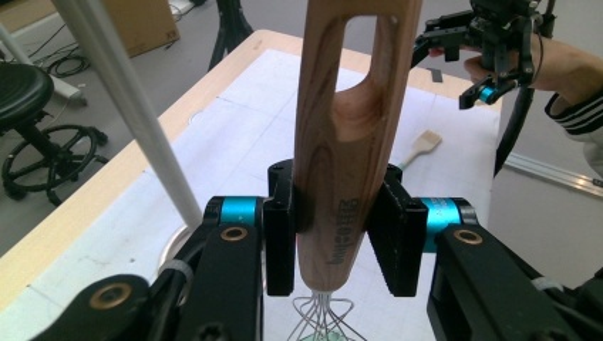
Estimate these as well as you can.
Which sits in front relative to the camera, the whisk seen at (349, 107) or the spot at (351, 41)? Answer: I'd say the whisk seen at (349, 107).
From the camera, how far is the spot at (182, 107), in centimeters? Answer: The camera is 60.0 cm from the spot at (182, 107).
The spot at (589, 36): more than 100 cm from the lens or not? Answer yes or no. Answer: yes
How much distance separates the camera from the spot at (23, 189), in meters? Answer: Somewhere near 1.073 m.
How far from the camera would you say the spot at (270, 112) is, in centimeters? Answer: Approximately 56.9 cm.
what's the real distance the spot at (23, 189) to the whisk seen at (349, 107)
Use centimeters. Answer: Roughly 140.3 cm in a straight line.
